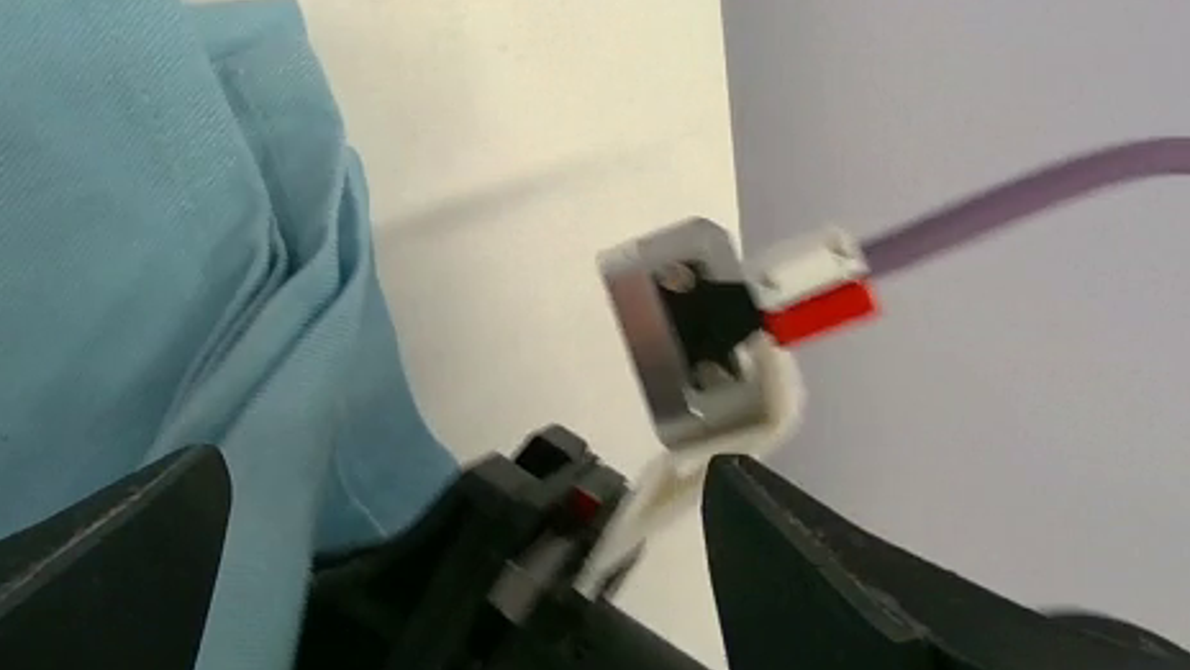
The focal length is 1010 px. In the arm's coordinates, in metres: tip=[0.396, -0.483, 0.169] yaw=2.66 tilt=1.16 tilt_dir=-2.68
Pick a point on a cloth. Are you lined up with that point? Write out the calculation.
Cloth: pixel (32, 237)
Going straight down, the gripper lands at: (20, 413)
Error right in the image ≈ 0.002 m
Error up in the image ≈ 0.041 m
Image right, in the arm's axes = (cos(yaw), sin(yaw)) = (cos(2.66), sin(2.66)) = (-0.886, 0.463)
Image up, in the arm's axes = (-sin(yaw), cos(yaw)) = (-0.463, -0.886)
Move = error right × image right + error up × image up = 0.002 × (-0.886, 0.463) + 0.041 × (-0.463, -0.886) = (-0.021, -0.035) m
Target = tip + move = (0.396, -0.483) + (-0.021, -0.035) = (0.375, -0.518) m
Distance to move = √((-0.021)² + (-0.035)²) = 0.041 m
Lined up (within 0.02 m)? 0.041 ≥ 0.02, so no
